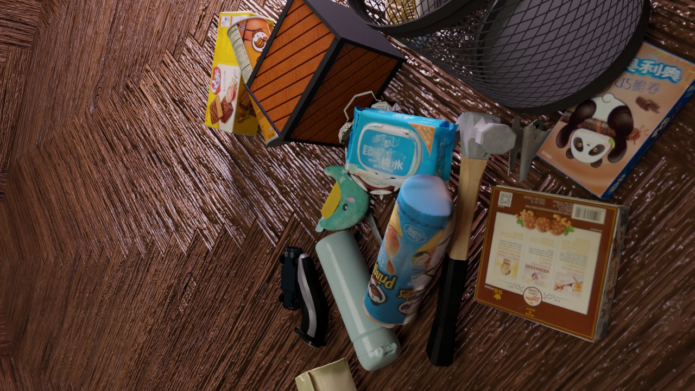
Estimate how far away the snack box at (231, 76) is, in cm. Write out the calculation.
Edges: (248, 11), (229, 132)
Physical size parallel to the image plane: about 24.4 cm
Size in pixels = sqrt((248 - 229)^2 + (132 - 11)^2) = 122 px
Focal length: about 500 px
Depth = focal length * physical size / size in pixels = 500 * 24.4 / 122 = 100.0 cm
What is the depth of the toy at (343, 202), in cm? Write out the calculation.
Edges: (341, 165), (341, 230)
Physical size parallel to the image plane: about 10.1 cm
Size in pixels = 230 - 165 = 65 px
Depth = focal length * physical size / size in pixels = 500 * 10.1 / 65 = 77.7 cm
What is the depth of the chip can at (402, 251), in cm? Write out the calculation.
Edges: (437, 176), (387, 327)
Physical size parallel to the image plane: about 20.3 cm
Size in pixels = sqrt((437 - 387)^2 + (327 - 176)^2) = 159 px
Depth = focal length * physical size / size in pixels = 500 * 20.3 / 159 = 63.8 cm
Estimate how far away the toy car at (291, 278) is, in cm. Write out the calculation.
Edges: (291, 246), (288, 309)
Physical size parallel to the image plane: about 11.2 cm
Size in pixels = sqrt((291 - 288)^2 + (309 - 246)^2) = 63 px
Depth = focal length * physical size / size in pixels = 500 * 11.2 / 63 = 88.9 cm
